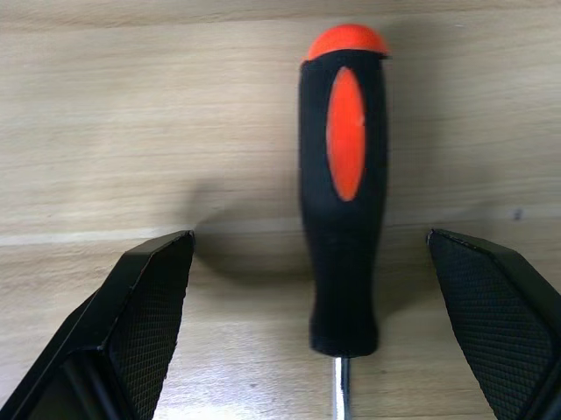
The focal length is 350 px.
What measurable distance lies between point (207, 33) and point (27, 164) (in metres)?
0.071

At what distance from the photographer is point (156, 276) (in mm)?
75

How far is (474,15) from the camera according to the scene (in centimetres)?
10.6

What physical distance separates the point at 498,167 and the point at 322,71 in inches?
2.43

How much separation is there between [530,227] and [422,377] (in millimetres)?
55

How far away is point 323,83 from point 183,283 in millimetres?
62

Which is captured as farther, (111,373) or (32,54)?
(32,54)

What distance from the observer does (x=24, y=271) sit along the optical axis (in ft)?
0.350

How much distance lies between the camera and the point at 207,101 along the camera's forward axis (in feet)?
0.354

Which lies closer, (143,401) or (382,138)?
(143,401)

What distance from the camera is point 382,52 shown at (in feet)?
0.300

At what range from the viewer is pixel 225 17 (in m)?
0.109

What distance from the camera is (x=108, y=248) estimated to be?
106mm

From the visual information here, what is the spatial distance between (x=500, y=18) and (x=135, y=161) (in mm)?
123

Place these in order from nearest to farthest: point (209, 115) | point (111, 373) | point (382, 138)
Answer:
point (111, 373), point (382, 138), point (209, 115)

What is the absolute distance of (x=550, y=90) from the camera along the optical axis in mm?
104

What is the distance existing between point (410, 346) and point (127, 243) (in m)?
0.089

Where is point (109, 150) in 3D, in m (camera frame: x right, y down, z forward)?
(-0.054, -0.019, 0.109)

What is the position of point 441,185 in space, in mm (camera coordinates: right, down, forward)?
(48, -8, 102)

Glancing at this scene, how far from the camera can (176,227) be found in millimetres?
106

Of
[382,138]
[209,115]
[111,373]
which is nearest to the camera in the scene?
[111,373]

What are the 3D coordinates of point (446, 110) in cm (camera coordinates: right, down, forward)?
(5.1, -3.1, 10.5)
